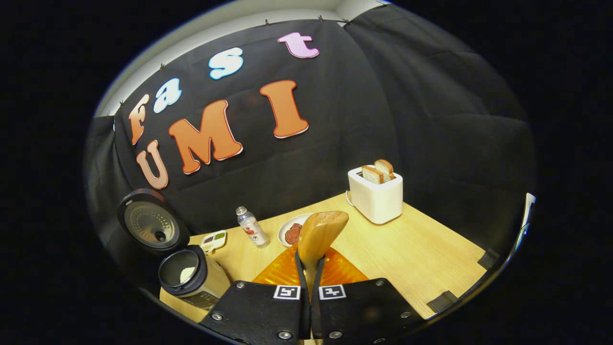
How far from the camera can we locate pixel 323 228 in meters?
0.097

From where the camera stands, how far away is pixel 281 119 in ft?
2.117

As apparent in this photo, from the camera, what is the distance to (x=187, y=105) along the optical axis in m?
0.500

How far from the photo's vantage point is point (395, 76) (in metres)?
0.527

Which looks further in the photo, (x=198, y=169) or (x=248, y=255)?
(x=198, y=169)

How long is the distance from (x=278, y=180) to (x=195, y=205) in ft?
1.713

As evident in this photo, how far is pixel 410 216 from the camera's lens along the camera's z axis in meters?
0.422

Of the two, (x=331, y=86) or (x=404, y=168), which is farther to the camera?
(x=404, y=168)

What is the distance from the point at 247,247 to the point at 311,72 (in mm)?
962

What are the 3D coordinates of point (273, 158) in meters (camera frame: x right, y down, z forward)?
(-0.158, -0.093, 0.700)

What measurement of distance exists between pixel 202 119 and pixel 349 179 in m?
0.723

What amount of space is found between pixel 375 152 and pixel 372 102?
0.326m

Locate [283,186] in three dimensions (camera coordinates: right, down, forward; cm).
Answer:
(-11.8, 5.8, 75.5)

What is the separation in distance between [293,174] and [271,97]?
0.438m

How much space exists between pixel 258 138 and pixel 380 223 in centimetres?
62.9

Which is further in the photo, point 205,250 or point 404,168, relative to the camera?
point 404,168

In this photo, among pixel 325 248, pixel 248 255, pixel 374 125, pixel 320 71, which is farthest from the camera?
pixel 374 125

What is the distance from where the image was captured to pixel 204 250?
52.7 centimetres

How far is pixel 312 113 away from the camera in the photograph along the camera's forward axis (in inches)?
26.23

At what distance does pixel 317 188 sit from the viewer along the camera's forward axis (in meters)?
0.792

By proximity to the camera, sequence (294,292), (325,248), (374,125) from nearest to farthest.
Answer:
(294,292)
(325,248)
(374,125)

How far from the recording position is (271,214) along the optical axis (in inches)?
31.02

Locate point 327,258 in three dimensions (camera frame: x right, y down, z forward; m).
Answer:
(0.016, 0.075, 0.105)
